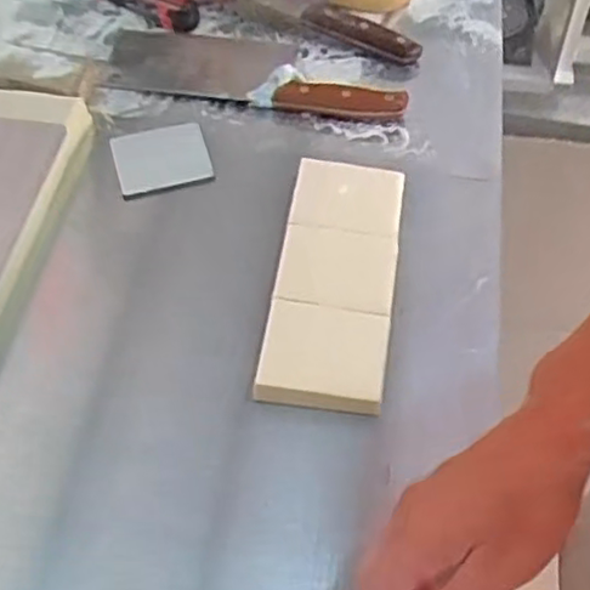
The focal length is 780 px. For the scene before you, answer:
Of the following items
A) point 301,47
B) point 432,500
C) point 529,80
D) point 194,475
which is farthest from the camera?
point 529,80

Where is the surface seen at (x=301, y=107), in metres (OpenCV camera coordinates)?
(0.007, -0.181, 0.774)

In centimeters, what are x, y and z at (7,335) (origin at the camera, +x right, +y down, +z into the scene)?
(-22.2, 3.2, 61.3)

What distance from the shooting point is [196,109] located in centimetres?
78.0

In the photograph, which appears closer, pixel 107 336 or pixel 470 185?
pixel 107 336

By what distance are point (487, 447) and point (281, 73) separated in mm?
474

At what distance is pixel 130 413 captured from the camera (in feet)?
1.919

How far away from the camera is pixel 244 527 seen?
51.9 cm

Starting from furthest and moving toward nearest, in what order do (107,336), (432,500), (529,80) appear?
1. (529,80)
2. (107,336)
3. (432,500)

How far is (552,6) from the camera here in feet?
6.913

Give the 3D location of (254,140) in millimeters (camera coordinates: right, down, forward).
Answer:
(-38, -146, 756)

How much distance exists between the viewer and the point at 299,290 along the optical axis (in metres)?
0.609

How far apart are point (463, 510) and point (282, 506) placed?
6.70 inches

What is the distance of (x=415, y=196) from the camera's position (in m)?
0.705

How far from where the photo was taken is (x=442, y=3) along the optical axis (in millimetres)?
907

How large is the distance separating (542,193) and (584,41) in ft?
1.423

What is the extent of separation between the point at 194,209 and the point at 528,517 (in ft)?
1.408

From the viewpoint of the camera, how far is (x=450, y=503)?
39.8cm

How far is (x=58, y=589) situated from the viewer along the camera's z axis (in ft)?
1.610

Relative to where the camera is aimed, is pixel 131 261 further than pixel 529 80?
No

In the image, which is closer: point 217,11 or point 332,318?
point 332,318

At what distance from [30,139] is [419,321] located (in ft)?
1.221

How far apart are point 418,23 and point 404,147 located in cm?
21.0
